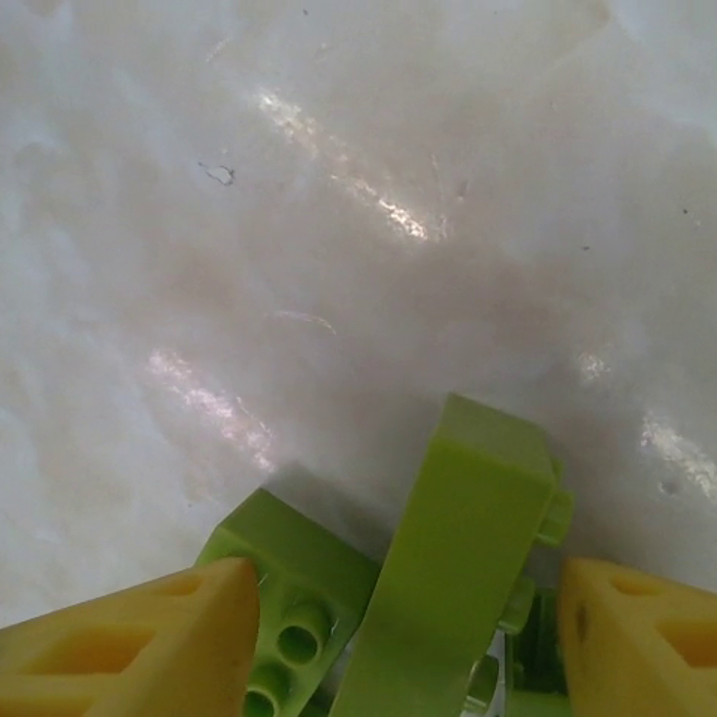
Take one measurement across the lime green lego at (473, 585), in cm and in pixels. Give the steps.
Real span ~ 2.4 cm
Edge pixels: (389, 553), (530, 607)
Apparent span = sqrt((530 - 389)**2 + (607 - 553)**2) = 151 px
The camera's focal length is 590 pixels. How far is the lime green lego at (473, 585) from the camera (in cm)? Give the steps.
Distance = focal length * real span / apparent span = 590 * 2.4 / 151 = 9.4 cm
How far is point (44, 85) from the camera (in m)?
0.118
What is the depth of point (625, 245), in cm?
10.6
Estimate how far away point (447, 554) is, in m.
0.088
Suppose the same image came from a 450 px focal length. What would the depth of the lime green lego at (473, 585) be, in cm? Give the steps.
Distance = focal length * real span / apparent span = 450 * 2.4 / 151 = 7.2 cm
